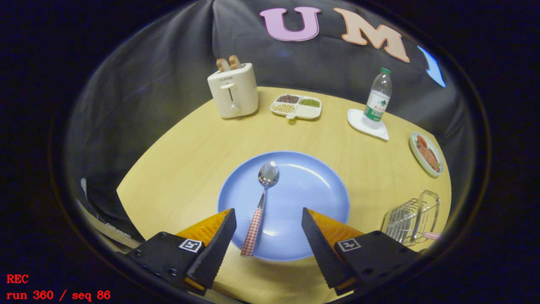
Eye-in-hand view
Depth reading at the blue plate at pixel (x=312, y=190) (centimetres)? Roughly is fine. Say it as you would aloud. Twenty-two centimetres
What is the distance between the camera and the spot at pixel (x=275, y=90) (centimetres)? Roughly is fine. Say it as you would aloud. Fifty-four centimetres
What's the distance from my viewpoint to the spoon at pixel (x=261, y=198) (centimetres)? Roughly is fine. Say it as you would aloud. Twenty-one centimetres
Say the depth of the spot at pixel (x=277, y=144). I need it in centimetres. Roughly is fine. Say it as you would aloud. Thirty-two centimetres
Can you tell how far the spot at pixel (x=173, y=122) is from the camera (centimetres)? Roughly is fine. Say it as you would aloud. Sixty-two centimetres
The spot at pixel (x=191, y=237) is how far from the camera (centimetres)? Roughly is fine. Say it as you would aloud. Seven centimetres
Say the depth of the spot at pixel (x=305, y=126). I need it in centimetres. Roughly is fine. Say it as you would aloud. Thirty-five centimetres
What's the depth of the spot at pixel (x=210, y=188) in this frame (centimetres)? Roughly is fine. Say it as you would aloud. Twenty-five centimetres
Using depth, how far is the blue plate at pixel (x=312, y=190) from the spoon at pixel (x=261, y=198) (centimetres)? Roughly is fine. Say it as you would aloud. Nine centimetres
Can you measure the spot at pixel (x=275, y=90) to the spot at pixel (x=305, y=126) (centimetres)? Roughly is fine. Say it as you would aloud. Thirty-one centimetres
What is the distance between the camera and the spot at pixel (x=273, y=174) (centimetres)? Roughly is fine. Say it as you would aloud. Twenty-four centimetres
